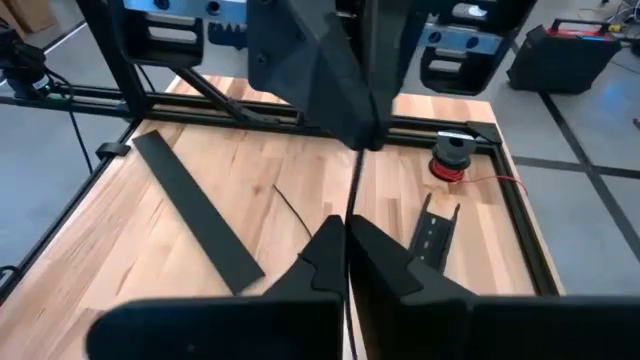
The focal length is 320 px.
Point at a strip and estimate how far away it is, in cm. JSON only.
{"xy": [230, 256], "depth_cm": 47.6}
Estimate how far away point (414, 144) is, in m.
0.643
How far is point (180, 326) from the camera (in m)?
0.034
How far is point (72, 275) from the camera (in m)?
0.448
